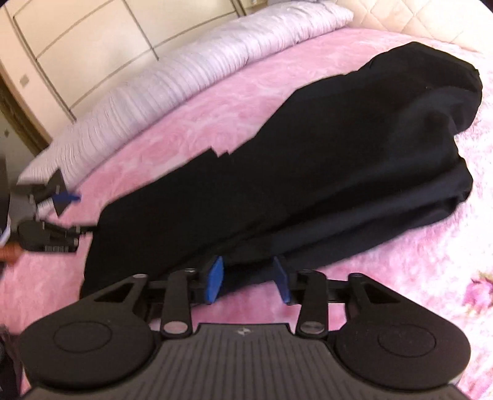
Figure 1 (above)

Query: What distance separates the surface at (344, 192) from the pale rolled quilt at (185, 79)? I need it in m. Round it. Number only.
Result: 0.59
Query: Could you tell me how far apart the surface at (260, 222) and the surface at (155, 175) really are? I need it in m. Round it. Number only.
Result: 0.27
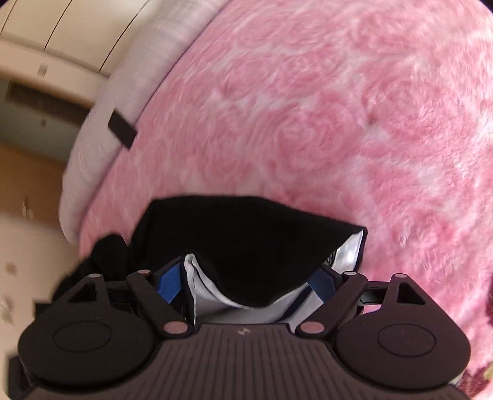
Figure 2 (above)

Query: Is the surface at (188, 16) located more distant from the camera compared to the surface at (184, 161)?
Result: yep
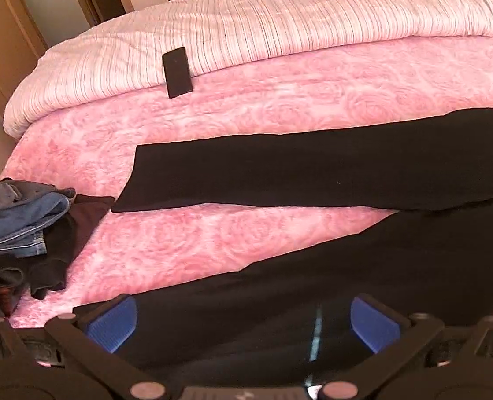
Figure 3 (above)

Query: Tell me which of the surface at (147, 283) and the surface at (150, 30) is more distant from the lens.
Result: surface at (150, 30)
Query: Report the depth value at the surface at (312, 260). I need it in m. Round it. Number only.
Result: 0.48
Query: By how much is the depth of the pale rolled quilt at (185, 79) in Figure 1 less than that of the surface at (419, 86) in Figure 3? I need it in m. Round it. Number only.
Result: 0.13
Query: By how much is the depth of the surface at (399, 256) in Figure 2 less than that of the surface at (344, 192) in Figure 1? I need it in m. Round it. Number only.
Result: 0.06
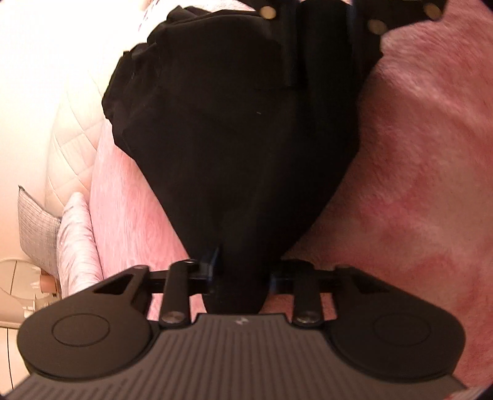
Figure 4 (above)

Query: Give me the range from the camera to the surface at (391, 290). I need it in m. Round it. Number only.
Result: 0.07
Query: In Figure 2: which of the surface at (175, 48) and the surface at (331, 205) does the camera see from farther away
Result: surface at (175, 48)
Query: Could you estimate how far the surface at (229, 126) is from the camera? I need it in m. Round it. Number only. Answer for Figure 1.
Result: 0.40
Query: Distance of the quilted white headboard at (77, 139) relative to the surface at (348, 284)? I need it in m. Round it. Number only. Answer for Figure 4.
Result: 1.14
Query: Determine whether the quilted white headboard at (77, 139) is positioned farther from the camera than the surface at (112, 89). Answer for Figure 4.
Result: yep
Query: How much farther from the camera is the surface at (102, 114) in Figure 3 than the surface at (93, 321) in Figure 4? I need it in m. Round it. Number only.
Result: 0.89
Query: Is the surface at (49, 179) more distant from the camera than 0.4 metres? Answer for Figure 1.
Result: yep
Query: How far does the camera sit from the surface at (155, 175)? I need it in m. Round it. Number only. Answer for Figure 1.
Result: 0.40
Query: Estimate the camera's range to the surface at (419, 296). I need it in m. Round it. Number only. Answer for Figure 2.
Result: 0.06
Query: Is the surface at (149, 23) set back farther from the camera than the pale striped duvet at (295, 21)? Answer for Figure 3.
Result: yep
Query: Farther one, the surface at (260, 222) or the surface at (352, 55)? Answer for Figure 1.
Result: surface at (352, 55)
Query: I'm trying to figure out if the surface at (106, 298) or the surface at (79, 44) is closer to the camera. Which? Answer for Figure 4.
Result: surface at (106, 298)
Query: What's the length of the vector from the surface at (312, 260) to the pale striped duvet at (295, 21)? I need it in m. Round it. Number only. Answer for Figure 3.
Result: 0.71
